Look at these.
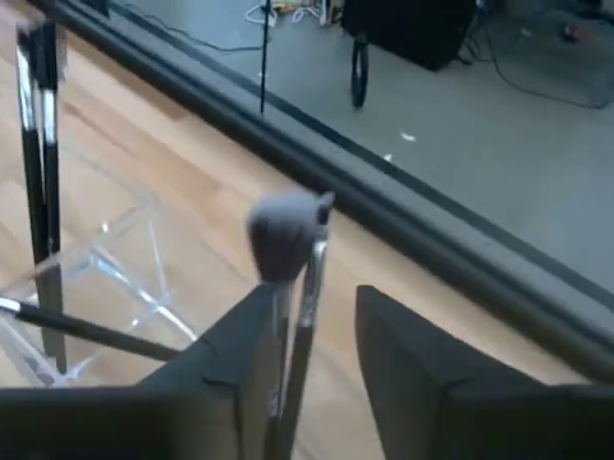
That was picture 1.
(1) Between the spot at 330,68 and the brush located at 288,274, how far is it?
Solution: about 208 cm
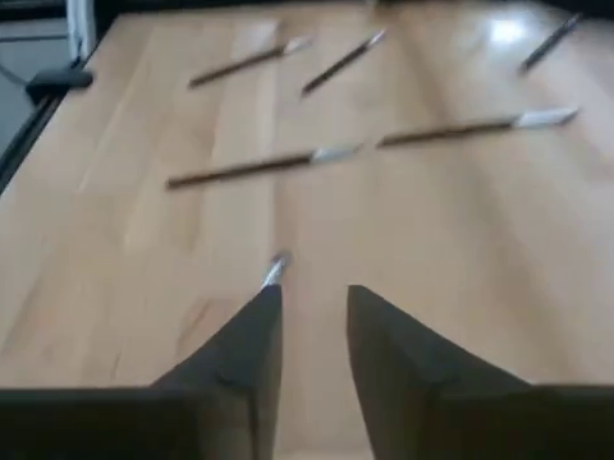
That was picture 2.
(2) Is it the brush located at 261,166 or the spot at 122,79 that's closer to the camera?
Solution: the brush located at 261,166
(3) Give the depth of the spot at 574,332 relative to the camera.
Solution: about 21 cm
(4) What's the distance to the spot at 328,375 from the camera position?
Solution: about 20 cm
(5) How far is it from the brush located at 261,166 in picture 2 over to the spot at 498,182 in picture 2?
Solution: about 16 cm
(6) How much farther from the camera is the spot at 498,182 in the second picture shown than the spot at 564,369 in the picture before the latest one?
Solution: 5 cm
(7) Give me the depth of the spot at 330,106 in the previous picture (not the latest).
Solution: about 185 cm
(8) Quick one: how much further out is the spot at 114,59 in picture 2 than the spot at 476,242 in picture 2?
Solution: about 16 cm
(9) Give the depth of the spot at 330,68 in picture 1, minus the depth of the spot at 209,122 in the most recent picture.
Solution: 170 cm
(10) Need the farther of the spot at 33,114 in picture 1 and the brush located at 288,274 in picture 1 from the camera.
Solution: the spot at 33,114 in picture 1
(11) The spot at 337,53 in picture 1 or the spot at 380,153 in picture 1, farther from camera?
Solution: the spot at 337,53 in picture 1
